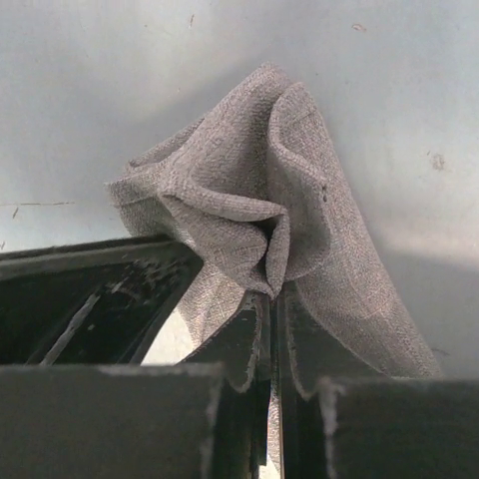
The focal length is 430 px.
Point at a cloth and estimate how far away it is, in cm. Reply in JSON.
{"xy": [239, 187], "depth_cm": 15.0}
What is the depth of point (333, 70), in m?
0.15
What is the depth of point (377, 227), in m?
0.16
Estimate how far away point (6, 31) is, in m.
0.17
